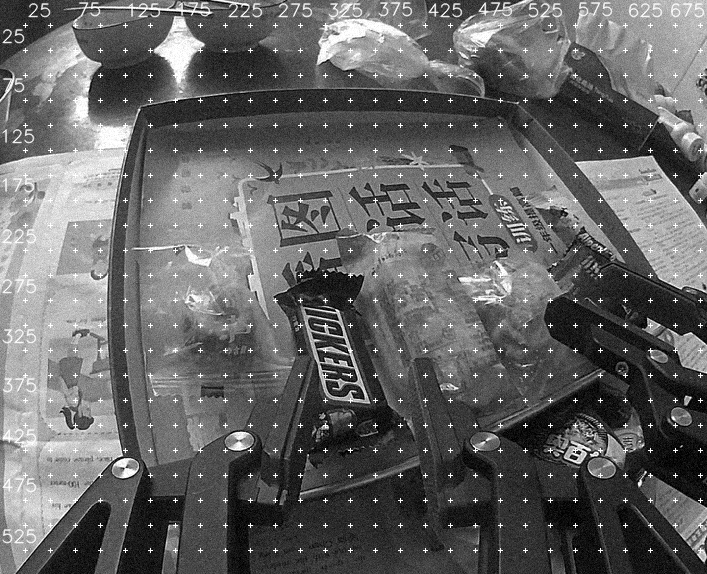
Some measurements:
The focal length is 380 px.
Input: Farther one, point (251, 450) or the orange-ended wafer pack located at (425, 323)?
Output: The orange-ended wafer pack located at (425, 323).
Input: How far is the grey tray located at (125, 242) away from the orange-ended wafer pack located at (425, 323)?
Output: 139 millimeters.
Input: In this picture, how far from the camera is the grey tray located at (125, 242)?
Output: 156 millimeters.
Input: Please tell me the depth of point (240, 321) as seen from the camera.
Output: 140 millimeters.
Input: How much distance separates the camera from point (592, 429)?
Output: 138 millimeters.
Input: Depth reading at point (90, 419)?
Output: 135 millimeters.
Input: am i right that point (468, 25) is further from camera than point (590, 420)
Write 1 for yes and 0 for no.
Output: 1
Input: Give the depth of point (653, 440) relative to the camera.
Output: 75 millimeters.
